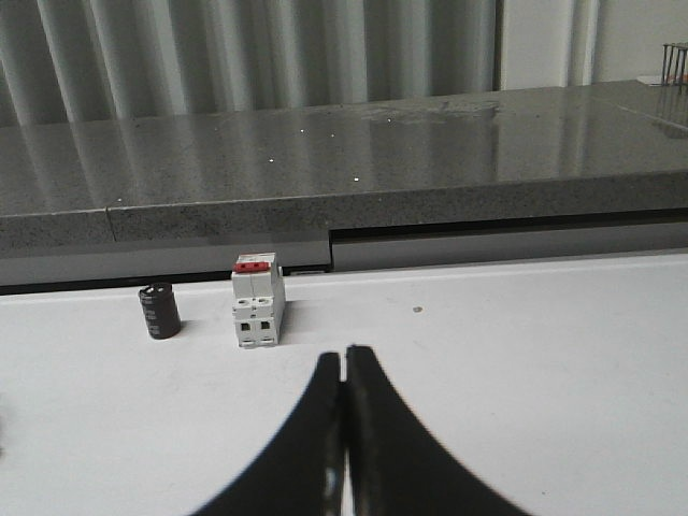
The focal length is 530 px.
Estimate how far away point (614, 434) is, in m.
0.349
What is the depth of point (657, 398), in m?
0.377
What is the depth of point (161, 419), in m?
0.398
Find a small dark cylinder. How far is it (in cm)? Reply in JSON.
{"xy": [161, 314], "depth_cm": 48.9}
